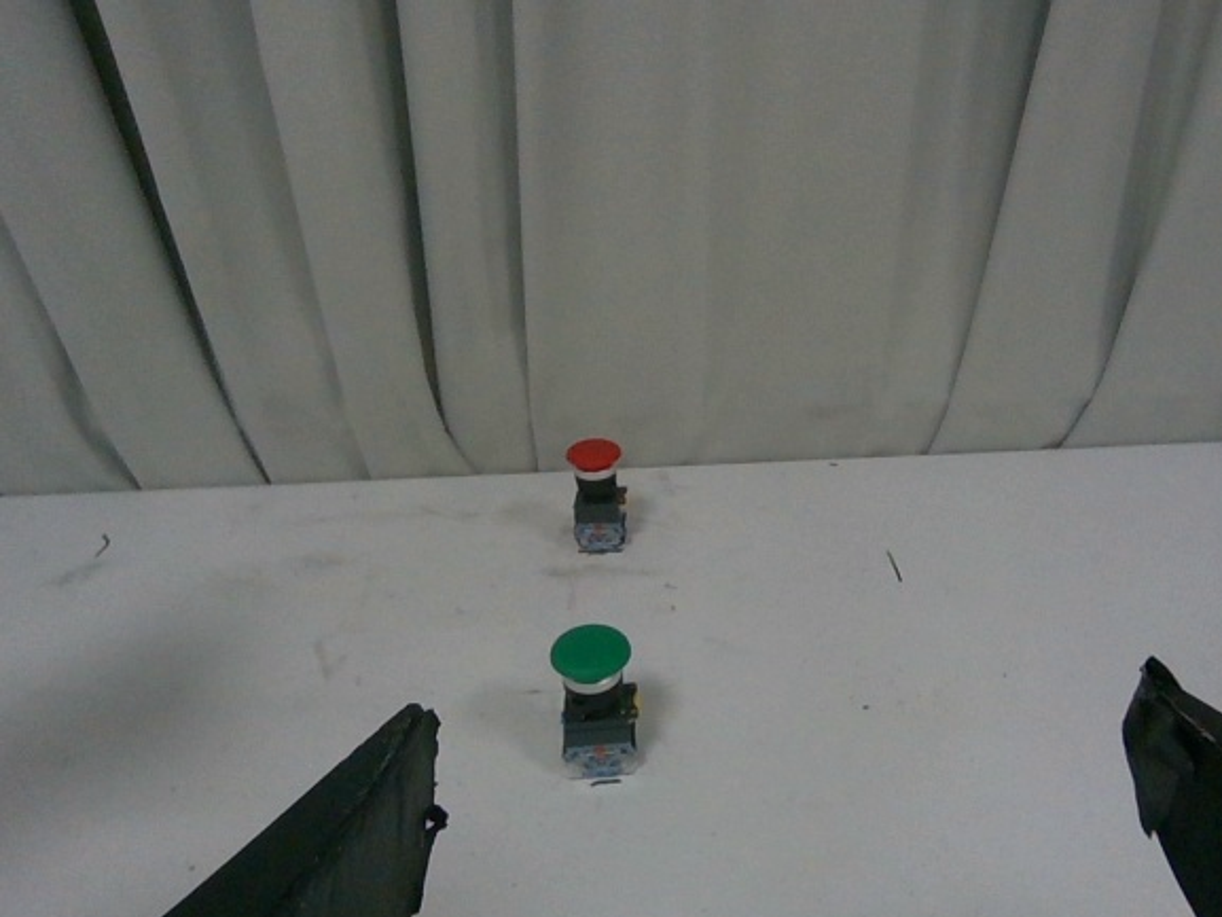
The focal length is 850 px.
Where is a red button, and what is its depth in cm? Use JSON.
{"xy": [596, 454], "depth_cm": 58.3}
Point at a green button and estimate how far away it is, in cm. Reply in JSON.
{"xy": [589, 655], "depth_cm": 39.6}
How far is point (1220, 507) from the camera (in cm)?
64.4
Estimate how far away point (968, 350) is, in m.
0.66
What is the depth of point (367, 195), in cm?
56.1
